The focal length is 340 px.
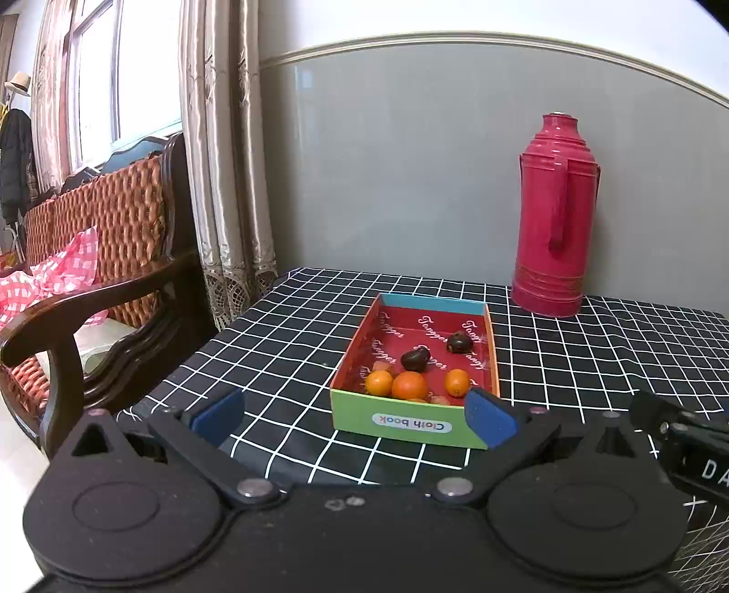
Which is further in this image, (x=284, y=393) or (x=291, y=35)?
(x=291, y=35)

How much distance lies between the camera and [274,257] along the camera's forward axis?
80.0 cm

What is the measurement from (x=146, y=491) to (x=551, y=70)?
788mm

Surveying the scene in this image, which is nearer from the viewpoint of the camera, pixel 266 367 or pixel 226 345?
pixel 266 367

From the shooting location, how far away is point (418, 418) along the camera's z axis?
300 mm

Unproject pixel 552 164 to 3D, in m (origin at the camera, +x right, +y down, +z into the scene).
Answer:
(0.301, -0.224, 0.429)

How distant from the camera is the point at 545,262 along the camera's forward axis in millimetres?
509

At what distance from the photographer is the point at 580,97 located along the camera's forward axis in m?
0.471

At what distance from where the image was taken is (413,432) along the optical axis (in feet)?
1.016

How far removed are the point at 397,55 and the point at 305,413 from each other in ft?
2.274

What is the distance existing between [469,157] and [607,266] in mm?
380

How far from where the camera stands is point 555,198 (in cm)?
43.5

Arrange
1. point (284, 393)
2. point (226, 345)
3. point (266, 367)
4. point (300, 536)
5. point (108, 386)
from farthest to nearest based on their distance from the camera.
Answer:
point (108, 386)
point (226, 345)
point (266, 367)
point (284, 393)
point (300, 536)

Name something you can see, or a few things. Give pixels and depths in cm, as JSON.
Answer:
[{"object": "tall red thermos", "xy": [555, 237], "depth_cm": 45.9}, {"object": "shallow cardboard box", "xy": [411, 425], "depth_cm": 30.6}, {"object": "black checked table", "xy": [292, 347], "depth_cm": 48.7}]

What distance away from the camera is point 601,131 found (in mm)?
482

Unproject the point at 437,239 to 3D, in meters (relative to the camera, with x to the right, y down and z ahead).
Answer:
(0.169, -0.149, 0.702)

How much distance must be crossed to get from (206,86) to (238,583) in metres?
0.818

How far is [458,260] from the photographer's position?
2.305ft
